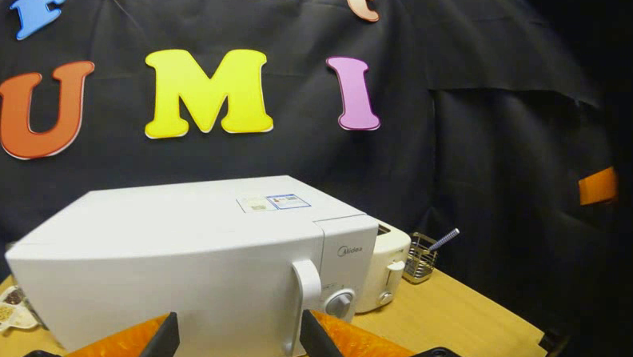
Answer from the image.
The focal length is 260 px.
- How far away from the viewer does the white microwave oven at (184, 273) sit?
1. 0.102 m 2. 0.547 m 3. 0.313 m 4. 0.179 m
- 4.
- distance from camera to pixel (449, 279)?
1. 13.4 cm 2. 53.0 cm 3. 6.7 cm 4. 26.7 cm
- 2.
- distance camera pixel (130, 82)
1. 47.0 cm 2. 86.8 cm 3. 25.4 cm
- 1.
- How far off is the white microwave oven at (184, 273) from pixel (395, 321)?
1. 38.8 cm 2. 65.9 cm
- 1.
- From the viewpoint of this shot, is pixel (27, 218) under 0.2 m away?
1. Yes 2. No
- 2.
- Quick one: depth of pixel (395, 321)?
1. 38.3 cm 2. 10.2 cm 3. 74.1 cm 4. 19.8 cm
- 1.
